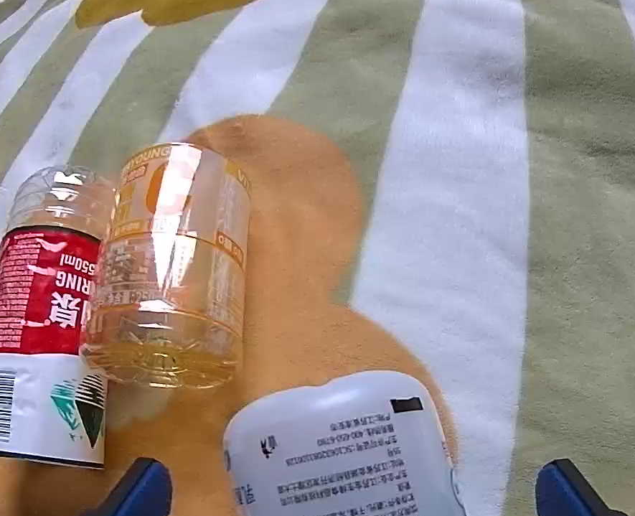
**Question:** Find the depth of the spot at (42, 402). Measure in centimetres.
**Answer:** 12.6 cm

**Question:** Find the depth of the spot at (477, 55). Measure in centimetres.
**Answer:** 22.8 cm

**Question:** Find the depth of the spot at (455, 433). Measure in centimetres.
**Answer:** 13.8 cm

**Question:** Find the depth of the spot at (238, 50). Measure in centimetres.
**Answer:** 27.4 cm

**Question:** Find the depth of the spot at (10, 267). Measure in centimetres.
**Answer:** 14.5 cm

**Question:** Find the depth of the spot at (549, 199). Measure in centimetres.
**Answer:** 18.1 cm

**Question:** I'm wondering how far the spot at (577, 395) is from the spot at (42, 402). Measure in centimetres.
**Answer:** 19.4 cm

